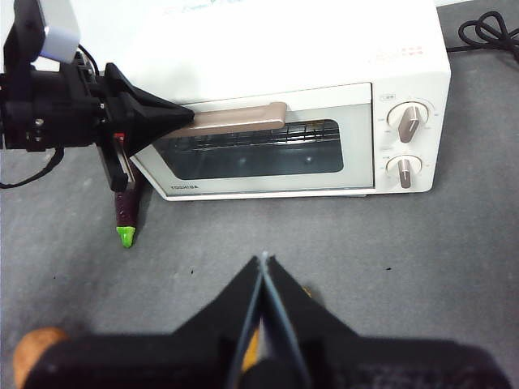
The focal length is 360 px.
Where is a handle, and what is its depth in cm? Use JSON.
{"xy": [239, 119], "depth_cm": 35.2}
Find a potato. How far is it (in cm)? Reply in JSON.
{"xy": [35, 348], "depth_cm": 40.9}
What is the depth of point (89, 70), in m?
0.337
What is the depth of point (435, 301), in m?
0.393
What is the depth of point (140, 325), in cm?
45.5
